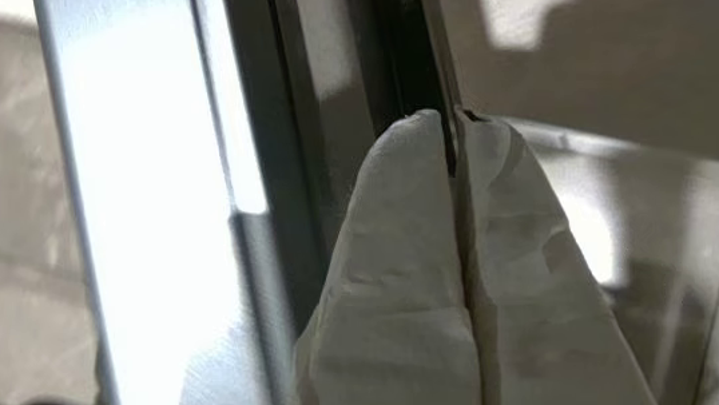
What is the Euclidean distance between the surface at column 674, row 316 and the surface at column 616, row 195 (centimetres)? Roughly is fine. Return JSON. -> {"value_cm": 6}
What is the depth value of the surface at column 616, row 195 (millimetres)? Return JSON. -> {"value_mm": 387}
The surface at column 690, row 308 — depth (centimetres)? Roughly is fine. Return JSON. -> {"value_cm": 38}
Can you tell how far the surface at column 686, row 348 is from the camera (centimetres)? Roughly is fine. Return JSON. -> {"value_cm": 39}
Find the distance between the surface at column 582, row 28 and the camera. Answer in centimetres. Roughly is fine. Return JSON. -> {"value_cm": 38}
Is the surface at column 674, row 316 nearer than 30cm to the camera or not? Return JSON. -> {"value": false}
